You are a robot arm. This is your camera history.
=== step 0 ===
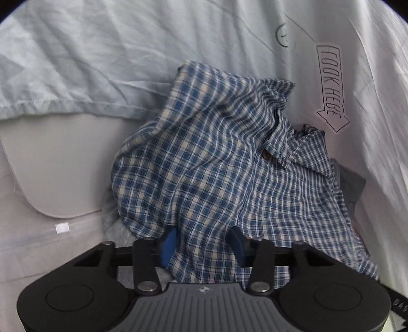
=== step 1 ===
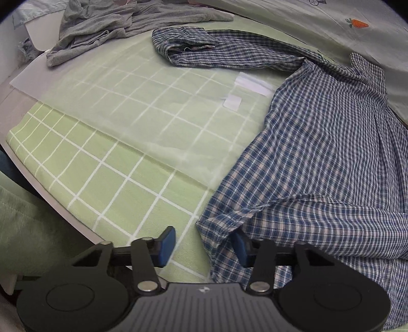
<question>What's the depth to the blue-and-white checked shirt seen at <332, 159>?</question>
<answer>About 8.5 inches.</answer>
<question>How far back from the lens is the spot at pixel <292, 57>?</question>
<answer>About 9.8 inches.</answer>
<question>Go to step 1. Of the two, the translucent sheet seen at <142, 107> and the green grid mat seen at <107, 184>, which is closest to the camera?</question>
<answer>The green grid mat.</answer>
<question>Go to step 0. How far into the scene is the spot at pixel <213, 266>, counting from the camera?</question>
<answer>About 5.4 inches.</answer>
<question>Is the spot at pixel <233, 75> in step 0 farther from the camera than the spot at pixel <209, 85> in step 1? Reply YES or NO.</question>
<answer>NO.</answer>
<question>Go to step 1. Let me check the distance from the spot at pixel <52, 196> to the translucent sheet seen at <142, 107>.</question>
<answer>About 6.0 inches.</answer>
